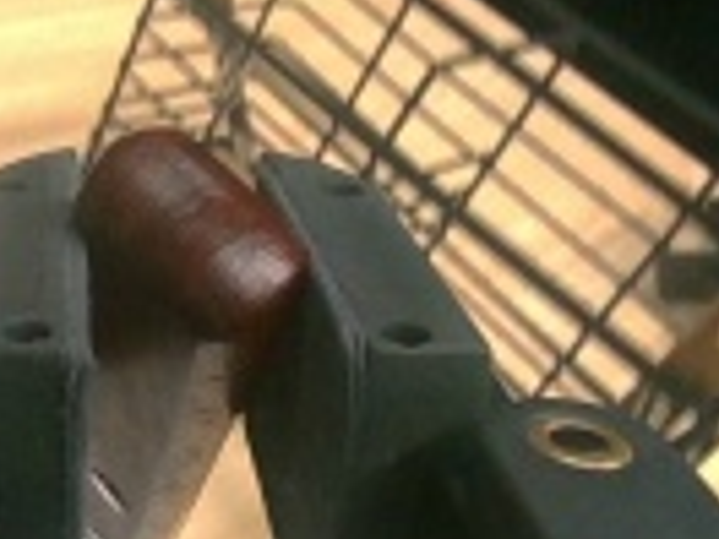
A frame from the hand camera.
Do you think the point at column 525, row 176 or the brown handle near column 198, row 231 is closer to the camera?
The brown handle near column 198, row 231 is closer.
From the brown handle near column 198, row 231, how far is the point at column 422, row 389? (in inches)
0.9 in or so.
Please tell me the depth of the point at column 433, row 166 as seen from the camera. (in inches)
The depth is 23.4 in.
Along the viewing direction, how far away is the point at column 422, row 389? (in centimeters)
That's 8.0 cm.
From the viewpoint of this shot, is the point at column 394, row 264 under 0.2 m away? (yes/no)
yes
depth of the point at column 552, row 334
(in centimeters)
51.5 cm from the camera.
